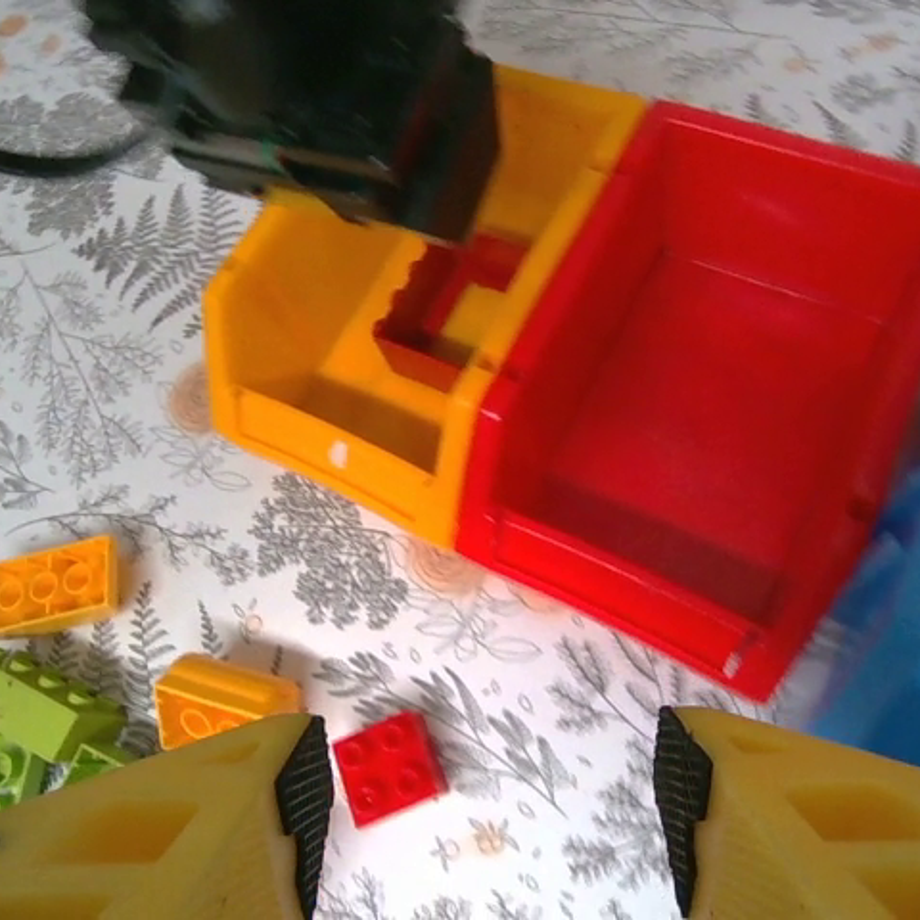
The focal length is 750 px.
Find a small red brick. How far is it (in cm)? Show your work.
Location: (386, 767)
Opposite edges: (370, 726), (405, 809)
Apparent span = sqrt((405 - 370)^2 + (809 - 726)^2) = 90 px
True span ≈ 3.1 cm
Distance = focal length * true span / apparent span = 750 * 3.1 / 90 = 25.8 cm
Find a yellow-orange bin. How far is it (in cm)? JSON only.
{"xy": [294, 338], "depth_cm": 32.8}
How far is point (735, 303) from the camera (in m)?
0.324
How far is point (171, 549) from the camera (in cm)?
33.4
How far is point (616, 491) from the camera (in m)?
0.304
